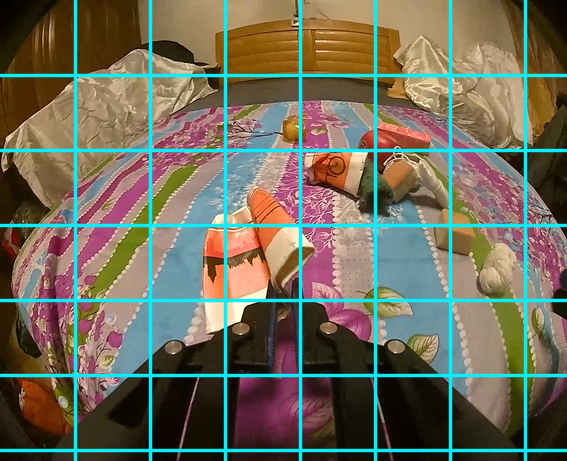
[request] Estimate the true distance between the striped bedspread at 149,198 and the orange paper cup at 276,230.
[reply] Estimated: 30.8 cm.
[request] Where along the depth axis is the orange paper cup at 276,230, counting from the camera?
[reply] About 10.9 cm from the camera.
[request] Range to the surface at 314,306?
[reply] Somewhere near 9.4 cm.
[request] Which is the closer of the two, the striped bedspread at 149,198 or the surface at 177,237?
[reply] The surface at 177,237 is closest.
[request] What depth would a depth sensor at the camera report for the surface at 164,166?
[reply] I'd estimate 40.2 cm.
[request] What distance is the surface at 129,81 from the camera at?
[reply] 85.1 cm, roughly.
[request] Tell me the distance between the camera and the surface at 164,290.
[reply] The surface at 164,290 sits about 18.6 cm away.
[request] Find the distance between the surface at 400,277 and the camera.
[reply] The depth is 18.3 cm.
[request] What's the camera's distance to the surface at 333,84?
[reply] The depth is 107.3 cm.
